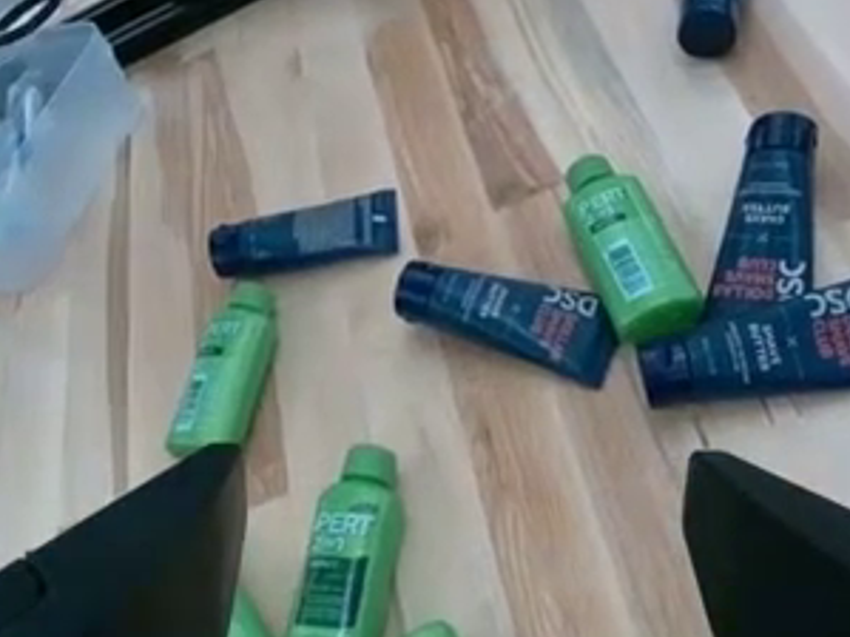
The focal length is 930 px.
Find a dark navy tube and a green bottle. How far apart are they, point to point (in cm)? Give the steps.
Dark navy tube: pixel (538, 322), depth ≈ 40.9 cm
Green bottle: pixel (626, 251), depth ≈ 39.8 cm
Gap across the image ≈ 4.7 cm
Depth gap = 40.9 - 39.8 = 1.1 cm
Distance = √(gap across the image² + depth gap²) = √(4.7² + 1.1²) = 4.8 cm
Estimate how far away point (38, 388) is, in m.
0.544
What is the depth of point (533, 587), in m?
0.363
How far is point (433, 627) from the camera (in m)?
0.347
